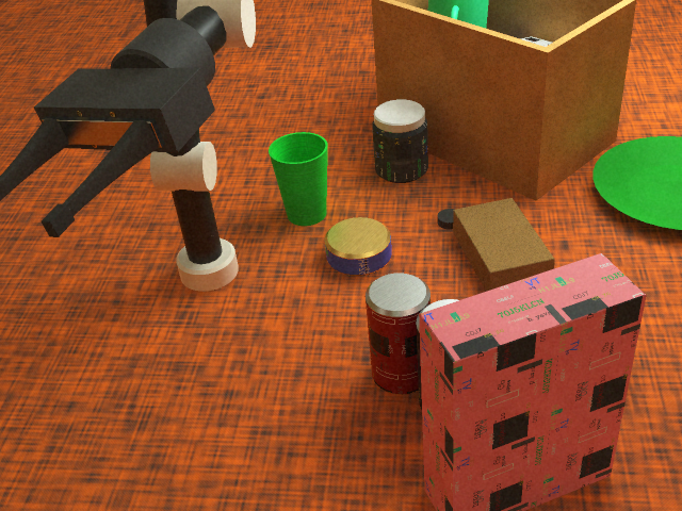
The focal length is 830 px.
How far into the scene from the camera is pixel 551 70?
1.03 m

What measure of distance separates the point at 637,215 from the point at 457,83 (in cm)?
29.8

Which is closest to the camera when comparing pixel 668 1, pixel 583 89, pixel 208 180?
pixel 208 180

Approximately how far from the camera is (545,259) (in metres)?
0.99

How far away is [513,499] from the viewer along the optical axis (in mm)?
751

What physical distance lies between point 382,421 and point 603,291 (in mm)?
305

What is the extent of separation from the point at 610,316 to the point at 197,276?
0.55 metres

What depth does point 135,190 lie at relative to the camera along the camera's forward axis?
1.25 m

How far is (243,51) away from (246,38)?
32.67 inches

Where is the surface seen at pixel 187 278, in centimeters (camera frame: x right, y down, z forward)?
(-19.3, 2.9, 104.4)

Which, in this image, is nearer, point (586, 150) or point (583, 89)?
point (583, 89)

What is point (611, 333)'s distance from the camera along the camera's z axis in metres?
0.66

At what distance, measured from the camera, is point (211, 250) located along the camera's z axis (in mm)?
1033

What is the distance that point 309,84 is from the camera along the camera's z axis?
1469 millimetres

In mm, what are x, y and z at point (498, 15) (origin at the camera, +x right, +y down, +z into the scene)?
(241, -369, 1278)

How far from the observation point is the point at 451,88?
1159 millimetres

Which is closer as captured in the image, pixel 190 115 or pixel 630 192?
pixel 190 115
